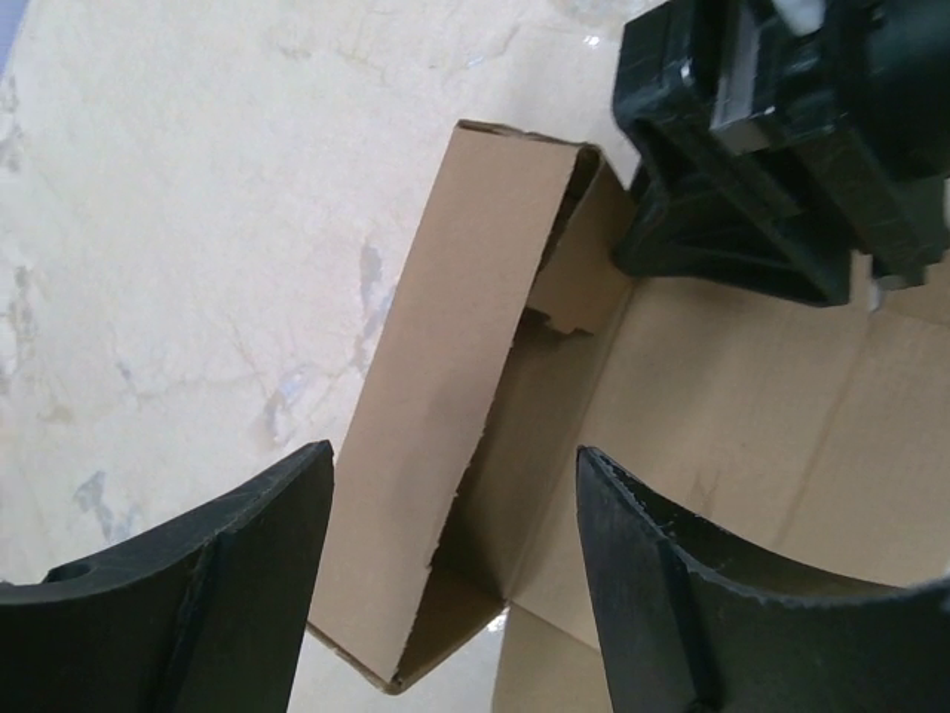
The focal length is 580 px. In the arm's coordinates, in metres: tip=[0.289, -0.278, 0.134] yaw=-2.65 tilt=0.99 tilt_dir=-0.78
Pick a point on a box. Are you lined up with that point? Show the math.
Box: at (793, 422)
Spot straight below the gripper: (571, 438)
Offset right in the picture ≈ 0.090 m
Offset up in the picture ≈ 0.009 m
Picture right, in the arm's axes = (cos(yaw), sin(yaw)) = (cos(-2.65), sin(-2.65)) = (-0.882, -0.472)
Picture up, in the arm's axes = (-sin(yaw), cos(yaw)) = (0.472, -0.882)
Move = offset right × picture right + offset up × picture up = 0.090 × (-0.882, -0.472) + 0.009 × (0.472, -0.882) = (-0.075, -0.050) m
New position = tip + move = (0.289, -0.278) + (-0.075, -0.050) = (0.214, -0.328) m
Distance to move = √((-0.075)² + (-0.050)²) = 0.090 m
Lined up (within 0.02 m)? 0.090 ≥ 0.02, so no
